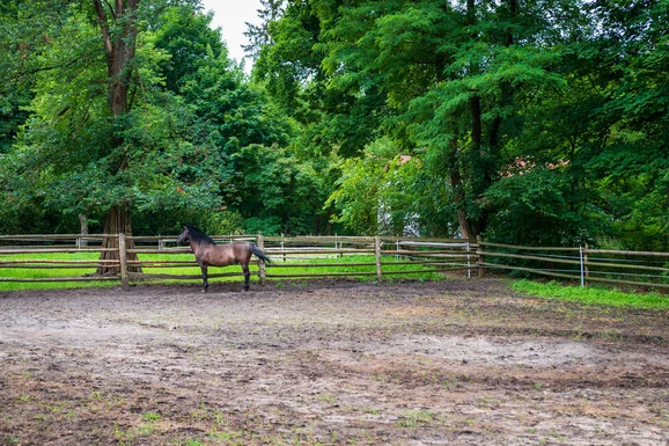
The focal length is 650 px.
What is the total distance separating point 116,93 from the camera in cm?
1663

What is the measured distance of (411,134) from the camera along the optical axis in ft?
55.2

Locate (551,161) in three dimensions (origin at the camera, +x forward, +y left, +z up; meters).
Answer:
(16.58, -5.52, 1.56)

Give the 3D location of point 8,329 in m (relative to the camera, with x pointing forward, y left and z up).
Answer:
(8.65, 4.30, -1.41)

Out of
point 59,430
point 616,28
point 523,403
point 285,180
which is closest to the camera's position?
point 59,430

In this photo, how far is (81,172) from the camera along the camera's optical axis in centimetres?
1564

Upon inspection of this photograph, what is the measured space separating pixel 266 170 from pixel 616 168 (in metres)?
22.0

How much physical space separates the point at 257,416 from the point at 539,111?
14.3 m

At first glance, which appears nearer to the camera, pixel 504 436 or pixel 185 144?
pixel 504 436

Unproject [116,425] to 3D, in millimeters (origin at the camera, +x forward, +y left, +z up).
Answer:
(4609, 1536, -1426)

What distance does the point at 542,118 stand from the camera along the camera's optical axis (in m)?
17.0

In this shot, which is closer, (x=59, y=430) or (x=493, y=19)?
(x=59, y=430)

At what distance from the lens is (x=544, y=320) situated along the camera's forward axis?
9919 millimetres

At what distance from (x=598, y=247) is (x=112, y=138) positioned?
1271 cm

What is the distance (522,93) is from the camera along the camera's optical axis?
16.9 meters

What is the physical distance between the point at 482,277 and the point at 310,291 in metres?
5.49

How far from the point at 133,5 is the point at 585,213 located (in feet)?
42.3

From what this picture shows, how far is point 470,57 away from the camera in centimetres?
1496

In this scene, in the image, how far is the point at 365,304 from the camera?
39.4 feet

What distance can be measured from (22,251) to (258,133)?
69.8 ft

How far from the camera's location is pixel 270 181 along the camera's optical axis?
34.2 metres

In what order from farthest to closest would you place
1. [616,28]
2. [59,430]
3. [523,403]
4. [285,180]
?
[285,180]
[616,28]
[523,403]
[59,430]
